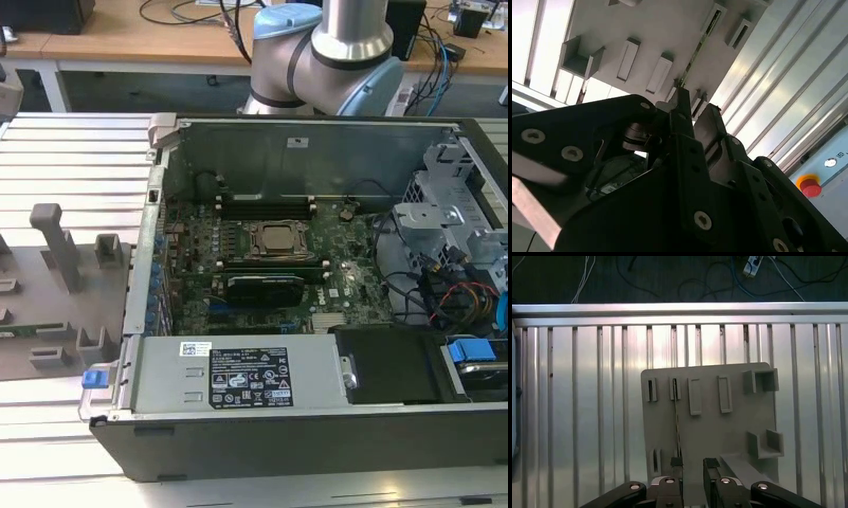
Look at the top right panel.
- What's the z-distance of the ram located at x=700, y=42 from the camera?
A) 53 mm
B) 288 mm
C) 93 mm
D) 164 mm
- B
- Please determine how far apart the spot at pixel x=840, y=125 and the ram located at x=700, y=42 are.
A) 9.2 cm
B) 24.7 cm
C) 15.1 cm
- B
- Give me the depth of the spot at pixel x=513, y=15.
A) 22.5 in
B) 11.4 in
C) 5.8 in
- B
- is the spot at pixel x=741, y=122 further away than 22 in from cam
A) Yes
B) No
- B
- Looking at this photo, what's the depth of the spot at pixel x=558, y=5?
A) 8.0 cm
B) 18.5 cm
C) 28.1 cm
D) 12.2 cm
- C
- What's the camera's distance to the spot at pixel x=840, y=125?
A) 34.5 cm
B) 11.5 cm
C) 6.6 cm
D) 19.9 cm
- A
